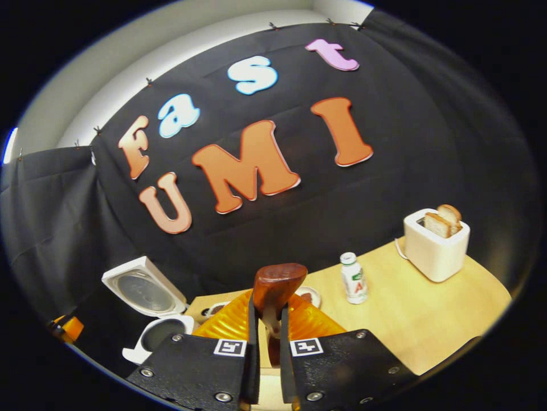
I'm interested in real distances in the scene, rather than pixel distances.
distance from point (191, 213) to point (272, 103)? Tell me briefly. -> Straight line: 0.644 m.
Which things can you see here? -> I can see a white toaster with bread, a small white bottle, a white appliance with an open lid, a light wooden table, colourful letters on a black cloth, and a gripper holding a reddish-brown object.
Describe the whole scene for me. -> A gripper with orange fingers reaches over a light wooden table, holding a reddish-brown object. A toaster with bread and a small bottle stand to the right, and a white appliance with its lid open is on the left. Behind the table, a black cloth carries large letters spelling "Fast UMI".
Give me the range from the camera to point (191, 213). Tell me briefly. -> 0.784 m from the camera.
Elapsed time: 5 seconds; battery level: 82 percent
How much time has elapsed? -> 5 seconds have elapsed.
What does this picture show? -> It shows a wide-angle view of a gripper holding a reddish-brown object over a table with a toaster and a bottle, in front of a black cloth with letters on it.
What distance separates the point at (276, 286) from the camera? Answer in a sentence. -> The camera is 0.091 m from the point at (276, 286).
